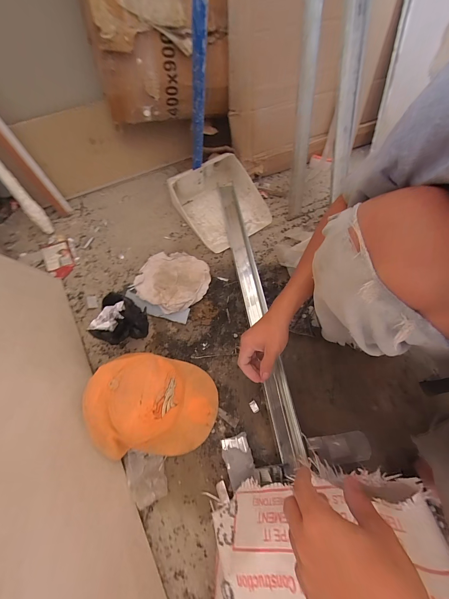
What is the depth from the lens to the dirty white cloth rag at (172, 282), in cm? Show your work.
Edge pixels: (133, 282), (210, 282)
Real size across the view ≈ 19.0 cm
Apparent size = 210 − 133 = 77 px
Focal length ≈ 260 px
Depth = focal length × real size / apparent size = 260 × 19.0 / 77 = 64.2 cm
